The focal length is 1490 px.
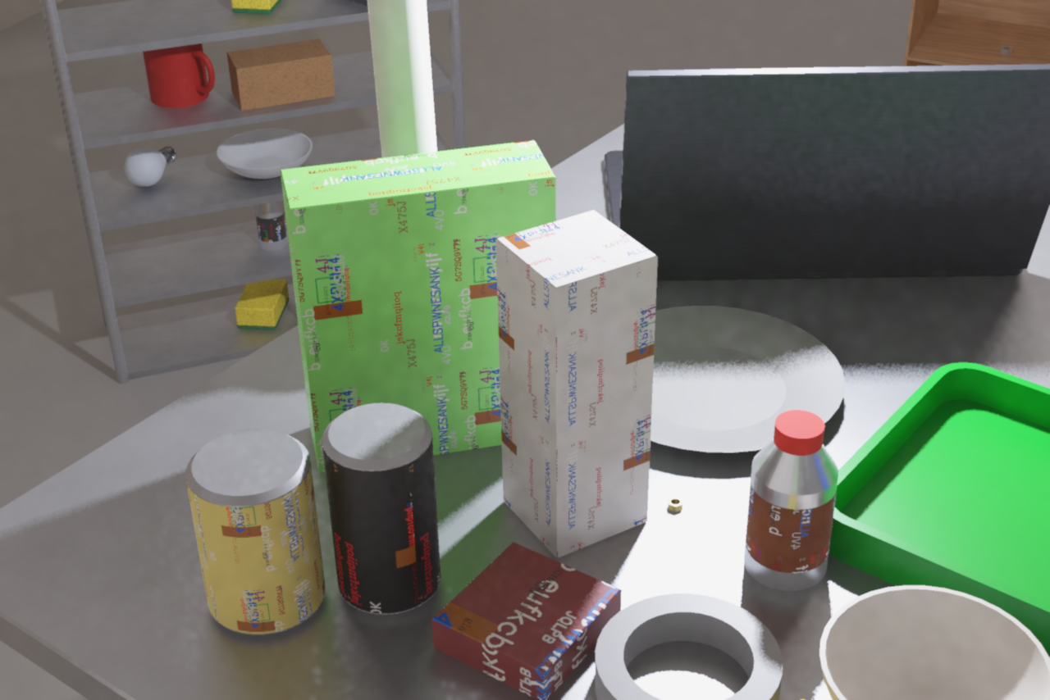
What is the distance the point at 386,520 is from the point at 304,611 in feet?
0.286

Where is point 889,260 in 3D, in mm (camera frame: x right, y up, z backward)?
(308, 76, -1260)

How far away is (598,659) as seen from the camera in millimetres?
868

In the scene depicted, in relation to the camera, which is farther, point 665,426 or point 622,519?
point 665,426

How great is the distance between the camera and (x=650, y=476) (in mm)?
1051

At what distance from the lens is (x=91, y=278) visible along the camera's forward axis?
8.614ft

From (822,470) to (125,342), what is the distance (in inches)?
68.12

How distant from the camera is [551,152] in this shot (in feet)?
9.916

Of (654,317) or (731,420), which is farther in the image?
(731,420)

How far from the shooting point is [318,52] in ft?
7.309

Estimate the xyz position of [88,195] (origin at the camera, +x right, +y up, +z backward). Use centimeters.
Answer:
(-63.4, 22.4, -216.6)

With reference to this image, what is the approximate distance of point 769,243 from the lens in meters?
1.244

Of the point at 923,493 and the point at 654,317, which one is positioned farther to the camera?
the point at 923,493

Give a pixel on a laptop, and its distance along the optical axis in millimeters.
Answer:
(834,170), 1181 millimeters

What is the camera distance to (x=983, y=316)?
1.221 metres

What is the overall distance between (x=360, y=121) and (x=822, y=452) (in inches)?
93.51

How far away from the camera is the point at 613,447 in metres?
0.956

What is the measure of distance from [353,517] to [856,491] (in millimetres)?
357

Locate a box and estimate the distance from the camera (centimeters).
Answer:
(526, 620), 89.4 centimeters
